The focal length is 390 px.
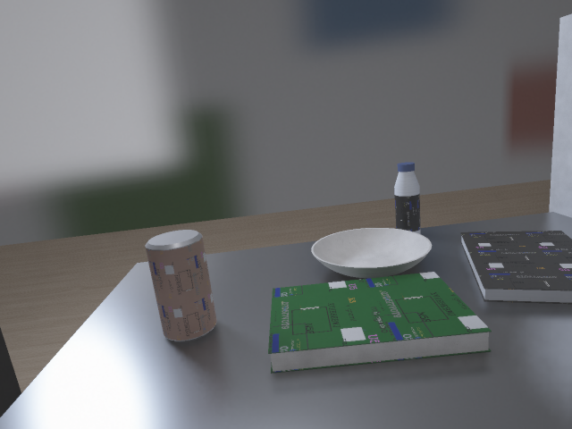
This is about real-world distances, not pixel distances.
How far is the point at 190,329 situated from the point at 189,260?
0.083 metres

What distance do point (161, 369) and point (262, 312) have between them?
0.478ft

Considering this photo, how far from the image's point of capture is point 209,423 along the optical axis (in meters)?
0.331

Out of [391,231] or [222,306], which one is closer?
[222,306]

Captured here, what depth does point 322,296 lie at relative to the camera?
19.14 inches

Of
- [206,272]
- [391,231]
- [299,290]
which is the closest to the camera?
[206,272]

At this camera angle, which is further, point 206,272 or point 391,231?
point 391,231

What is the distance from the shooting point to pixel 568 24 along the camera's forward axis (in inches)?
27.20

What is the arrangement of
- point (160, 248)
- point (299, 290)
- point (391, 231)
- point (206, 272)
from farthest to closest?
point (391, 231) > point (299, 290) > point (206, 272) > point (160, 248)

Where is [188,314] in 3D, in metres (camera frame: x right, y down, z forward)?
(-0.113, 0.115, 0.450)

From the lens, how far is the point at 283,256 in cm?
70.4

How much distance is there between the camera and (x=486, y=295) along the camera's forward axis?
475 mm

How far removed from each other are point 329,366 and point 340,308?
0.263 feet

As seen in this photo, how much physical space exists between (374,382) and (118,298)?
425mm

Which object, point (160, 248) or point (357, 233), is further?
point (357, 233)

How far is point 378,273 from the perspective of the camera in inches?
21.01

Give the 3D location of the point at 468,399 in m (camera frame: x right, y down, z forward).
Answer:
(0.153, 0.155, 0.324)

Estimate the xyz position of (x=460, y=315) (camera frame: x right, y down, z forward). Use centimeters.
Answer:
(18.4, 10.6, 40.9)

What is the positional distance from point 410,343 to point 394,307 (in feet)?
0.203

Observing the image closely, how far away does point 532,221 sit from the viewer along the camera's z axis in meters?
0.744

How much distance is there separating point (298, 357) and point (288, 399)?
4.4 centimetres

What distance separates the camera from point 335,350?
15.05 inches

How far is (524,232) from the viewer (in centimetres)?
63.9
